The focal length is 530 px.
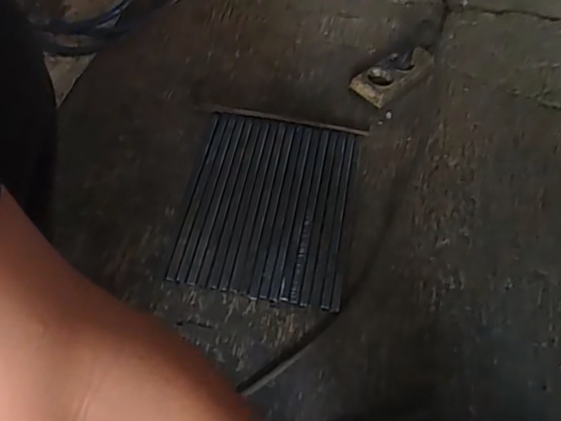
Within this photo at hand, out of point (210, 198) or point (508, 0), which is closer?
point (210, 198)

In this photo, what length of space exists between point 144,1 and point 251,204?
0.49 m

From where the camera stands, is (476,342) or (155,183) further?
(155,183)

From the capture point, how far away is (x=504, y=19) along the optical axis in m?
0.92

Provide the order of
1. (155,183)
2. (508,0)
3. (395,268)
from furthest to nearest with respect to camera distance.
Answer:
(508,0) > (155,183) > (395,268)

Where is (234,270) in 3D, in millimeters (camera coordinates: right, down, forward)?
(-54, 70, 618)

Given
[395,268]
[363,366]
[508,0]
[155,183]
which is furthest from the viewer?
[508,0]

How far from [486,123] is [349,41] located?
0.26 m

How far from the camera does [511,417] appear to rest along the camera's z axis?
1.792ft

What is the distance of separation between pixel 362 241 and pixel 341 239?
0.03 meters

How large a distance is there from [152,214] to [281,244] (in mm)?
171

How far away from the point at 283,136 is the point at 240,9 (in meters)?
0.31

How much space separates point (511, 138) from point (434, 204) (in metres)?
0.18

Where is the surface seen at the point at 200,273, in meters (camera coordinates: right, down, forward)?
(-0.094, 0.073, 0.615)

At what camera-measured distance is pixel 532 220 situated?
0.68m

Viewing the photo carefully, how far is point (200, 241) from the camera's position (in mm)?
635

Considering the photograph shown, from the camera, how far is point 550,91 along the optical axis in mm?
817

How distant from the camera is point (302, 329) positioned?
58.6 centimetres

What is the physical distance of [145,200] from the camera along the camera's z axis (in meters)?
0.68

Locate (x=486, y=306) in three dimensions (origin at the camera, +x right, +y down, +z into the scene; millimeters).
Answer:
(241, 113, 616)

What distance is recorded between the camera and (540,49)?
2.873ft

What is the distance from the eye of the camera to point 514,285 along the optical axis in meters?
0.63

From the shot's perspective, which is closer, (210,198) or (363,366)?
(363,366)
